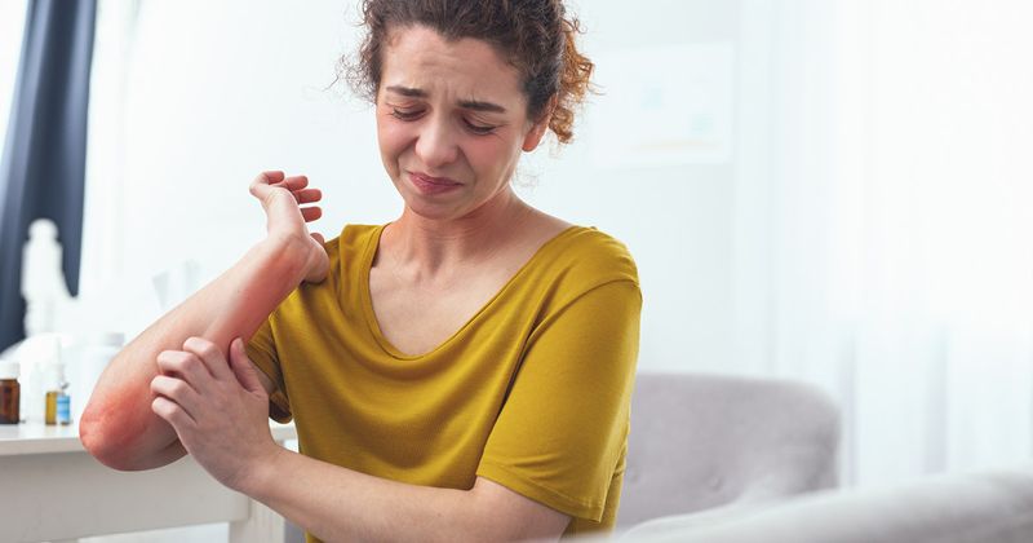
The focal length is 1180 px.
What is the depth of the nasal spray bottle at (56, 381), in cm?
186.5
